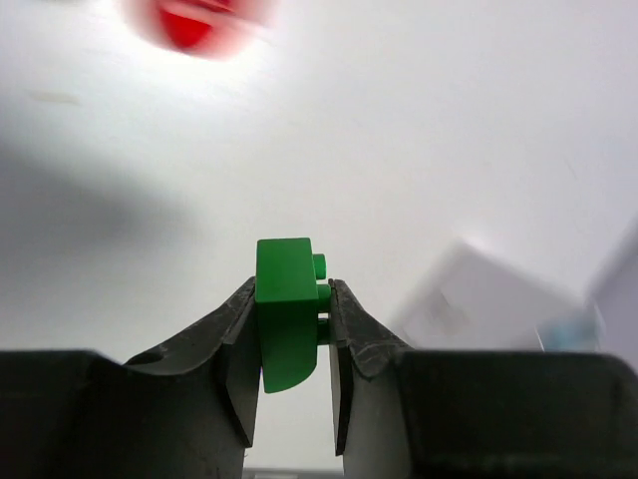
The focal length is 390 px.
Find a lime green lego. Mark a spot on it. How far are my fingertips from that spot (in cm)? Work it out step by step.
Where the fingertips would meet: at (297, 287), depth ≈ 14.9 cm
Lime green lego: at (291, 299), depth ≈ 11.7 cm
Ahead = object depth − fingertip depth = 11.7 − 14.9 = -3.2 cm
Right of the fingertips ≈ -0.1 cm
Down from the fingertips ≈ 0.0 cm
Total distance = √(ahead² + right² + down²) = √((-3.2)² + (-0.1)² + 0.0²) = 3.2 cm
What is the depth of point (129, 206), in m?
0.216
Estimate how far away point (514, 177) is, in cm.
41.3
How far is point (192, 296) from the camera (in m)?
0.265
